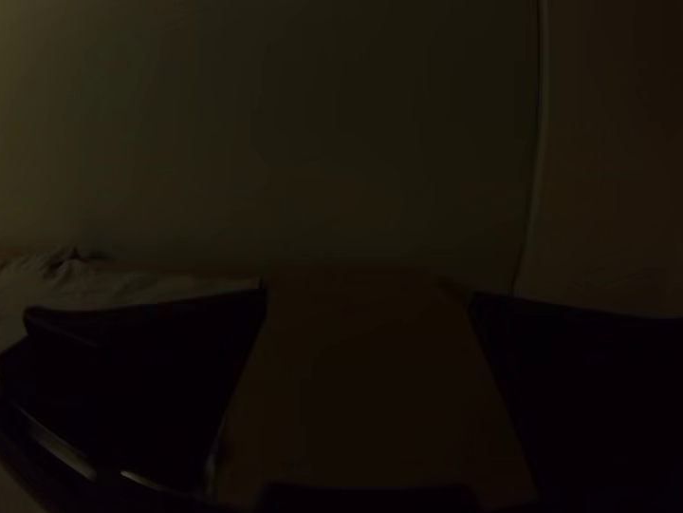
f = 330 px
Between pixel column 367, row 141 and pixel column 424, row 394, which is further from where the shot was taken?

Pixel column 367, row 141

Give me the range from the camera to pixel column 461, row 362. Measure in centimetres.

32.5 cm

Is pixel column 529, row 245 further back in the scene than pixel column 287, row 49? (Y/N)

Y

depth from camera for pixel column 280, row 12
Measure in centimetres.

44.3 cm

depth of pixel column 151, row 24
Measure in centimetres.

40.9 cm

